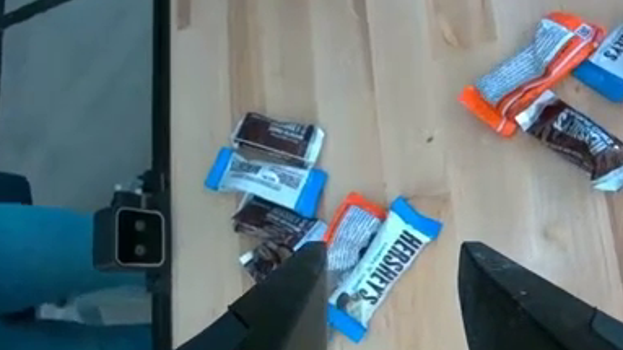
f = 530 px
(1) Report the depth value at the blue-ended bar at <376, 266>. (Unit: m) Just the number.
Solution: 0.325
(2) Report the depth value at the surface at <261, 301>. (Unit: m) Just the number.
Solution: 0.079
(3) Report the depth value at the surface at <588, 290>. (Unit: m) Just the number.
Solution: 0.277
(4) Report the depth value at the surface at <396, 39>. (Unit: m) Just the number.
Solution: 0.366
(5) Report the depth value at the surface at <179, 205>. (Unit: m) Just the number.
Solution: 0.436
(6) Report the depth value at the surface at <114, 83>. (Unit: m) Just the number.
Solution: 1.798
